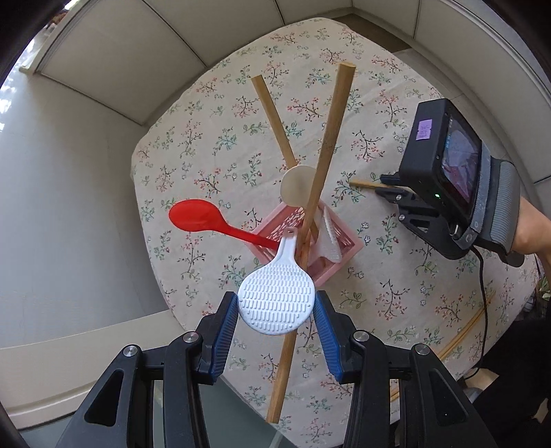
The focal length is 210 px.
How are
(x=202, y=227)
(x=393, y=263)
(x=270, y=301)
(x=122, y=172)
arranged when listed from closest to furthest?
(x=270, y=301) → (x=202, y=227) → (x=393, y=263) → (x=122, y=172)

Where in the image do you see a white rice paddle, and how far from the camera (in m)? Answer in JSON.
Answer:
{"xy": [276, 303], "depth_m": 0.119}

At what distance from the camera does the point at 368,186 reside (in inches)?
10.32

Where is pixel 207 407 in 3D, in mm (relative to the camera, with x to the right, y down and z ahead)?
(-116, 277, 263)

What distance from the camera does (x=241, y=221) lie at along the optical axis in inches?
12.32

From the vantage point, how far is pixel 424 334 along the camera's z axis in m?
0.234

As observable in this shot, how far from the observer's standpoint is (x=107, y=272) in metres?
0.351

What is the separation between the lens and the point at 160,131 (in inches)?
14.43

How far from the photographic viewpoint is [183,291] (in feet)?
1.062

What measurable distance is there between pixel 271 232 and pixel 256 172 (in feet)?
0.485

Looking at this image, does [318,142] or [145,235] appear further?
[145,235]

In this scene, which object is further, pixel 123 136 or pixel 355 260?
pixel 123 136

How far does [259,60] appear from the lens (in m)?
0.311

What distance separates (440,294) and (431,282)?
1.01 inches

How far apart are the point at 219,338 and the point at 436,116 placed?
192mm

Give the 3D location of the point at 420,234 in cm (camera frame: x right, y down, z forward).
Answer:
(14.1, -0.7, 17.5)

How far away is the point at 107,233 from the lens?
0.392 meters

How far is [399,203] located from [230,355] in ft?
1.075
